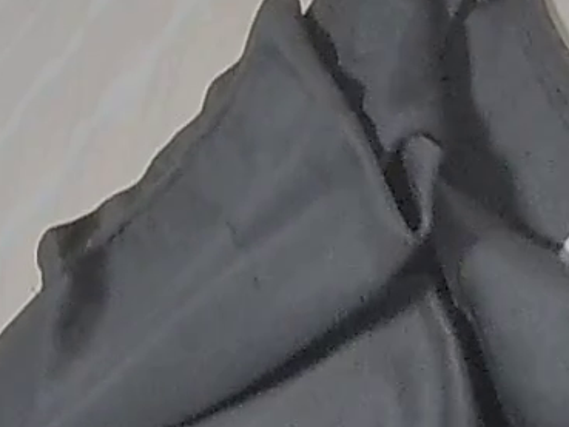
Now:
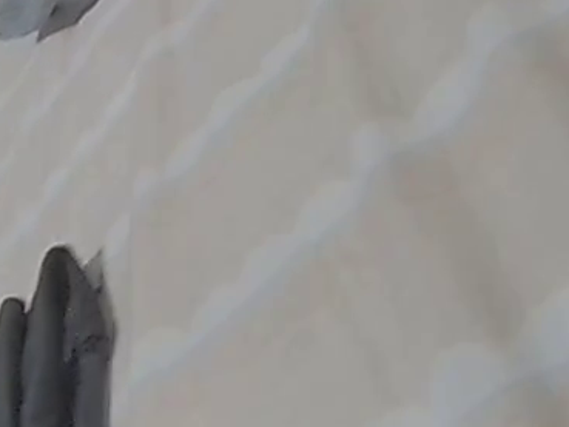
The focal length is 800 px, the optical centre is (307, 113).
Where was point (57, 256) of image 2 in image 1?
out of view
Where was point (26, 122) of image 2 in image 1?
out of view
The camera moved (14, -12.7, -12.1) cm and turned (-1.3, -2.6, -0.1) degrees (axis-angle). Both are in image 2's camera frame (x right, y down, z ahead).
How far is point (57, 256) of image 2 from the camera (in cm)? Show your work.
Same point in image 1: out of view, so can't triangulate
Depth ≈ 32.9 cm
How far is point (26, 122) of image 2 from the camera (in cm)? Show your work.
Same point in image 1: out of view, so can't triangulate
Depth ≈ 48.2 cm
